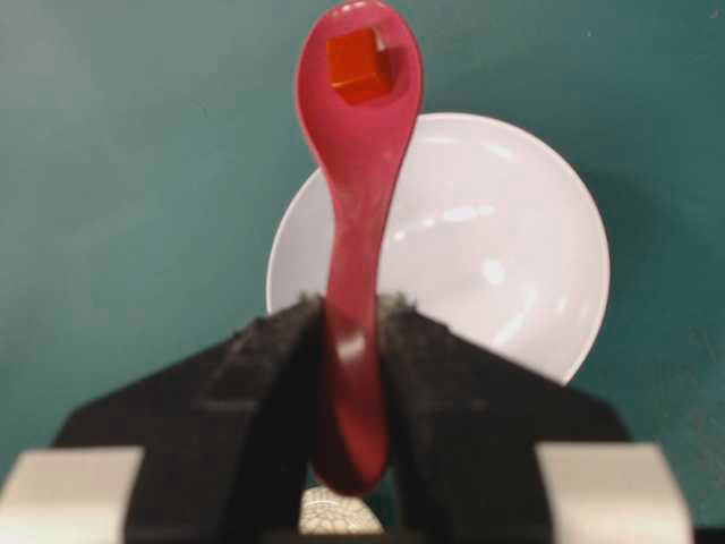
For this image, determine the depth of the spot at pixel column 717, row 150. Report lengths in millimeters.
352 mm from the camera.
From where this photo was taken, how far away is the spot at pixel column 688, row 313 (millimeters)?
The camera is 334 mm from the spot at pixel column 688, row 313.
i need the depth for the spot at pixel column 484, row 176
Report lengths in millimeters.
I'd estimate 347 mm.
What distance is the spot at pixel column 352, row 511 from the camera at (millimeters)?
Depth: 338 mm.
Estimate the camera's range to the spot at pixel column 544, row 275. Report lengths in millimeters.
Somewhere near 332 mm.
